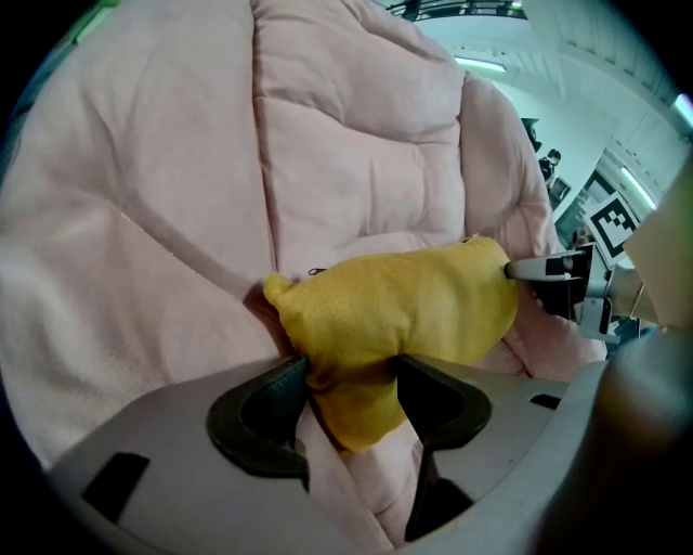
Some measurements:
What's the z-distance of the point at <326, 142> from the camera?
0.141m
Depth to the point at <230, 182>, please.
0.086m
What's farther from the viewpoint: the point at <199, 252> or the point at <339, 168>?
The point at <339, 168>
